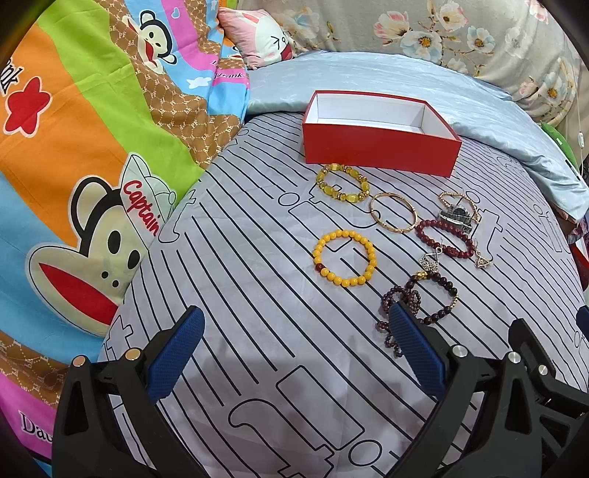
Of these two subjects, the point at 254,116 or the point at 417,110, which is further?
the point at 254,116

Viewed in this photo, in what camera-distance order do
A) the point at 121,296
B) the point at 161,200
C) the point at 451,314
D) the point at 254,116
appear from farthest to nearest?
the point at 254,116 > the point at 161,200 > the point at 121,296 > the point at 451,314

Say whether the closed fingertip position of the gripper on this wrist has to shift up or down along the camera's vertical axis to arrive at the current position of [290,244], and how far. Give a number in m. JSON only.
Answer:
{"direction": "up", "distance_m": 0.029}

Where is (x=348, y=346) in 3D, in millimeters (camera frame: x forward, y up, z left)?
(165, -88, -43)

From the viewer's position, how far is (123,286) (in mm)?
212

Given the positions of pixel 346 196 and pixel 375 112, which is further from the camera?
pixel 375 112

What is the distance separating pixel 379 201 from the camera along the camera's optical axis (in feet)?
0.849

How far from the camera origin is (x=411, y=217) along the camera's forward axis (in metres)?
0.240

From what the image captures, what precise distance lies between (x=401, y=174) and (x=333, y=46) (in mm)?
1041

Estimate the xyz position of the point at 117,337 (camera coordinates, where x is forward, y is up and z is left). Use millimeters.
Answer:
(171, -107, 192)

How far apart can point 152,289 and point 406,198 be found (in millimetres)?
319

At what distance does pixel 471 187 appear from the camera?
26.2 cm

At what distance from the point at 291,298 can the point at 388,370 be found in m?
0.106

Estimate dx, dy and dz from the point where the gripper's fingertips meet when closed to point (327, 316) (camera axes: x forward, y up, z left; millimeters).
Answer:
(53, -32, -28)

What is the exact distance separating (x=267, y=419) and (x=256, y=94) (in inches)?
23.73

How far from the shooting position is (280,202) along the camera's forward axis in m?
0.272

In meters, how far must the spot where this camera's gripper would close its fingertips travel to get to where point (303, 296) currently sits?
0.070

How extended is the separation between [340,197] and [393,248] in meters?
0.088

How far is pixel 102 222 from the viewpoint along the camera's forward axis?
0.185 meters

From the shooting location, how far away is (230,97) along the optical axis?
435mm

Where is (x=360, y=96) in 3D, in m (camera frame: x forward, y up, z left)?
(0.366, 0.279, -0.128)

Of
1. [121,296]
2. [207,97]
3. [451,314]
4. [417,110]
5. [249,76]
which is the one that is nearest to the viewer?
[451,314]

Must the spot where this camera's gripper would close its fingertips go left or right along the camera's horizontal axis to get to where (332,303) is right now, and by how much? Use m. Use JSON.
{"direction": "right", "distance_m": 0.034}

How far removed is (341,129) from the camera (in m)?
0.264

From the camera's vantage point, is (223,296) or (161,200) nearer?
(223,296)

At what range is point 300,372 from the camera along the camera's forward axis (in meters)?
0.156

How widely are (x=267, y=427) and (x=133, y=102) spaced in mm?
439
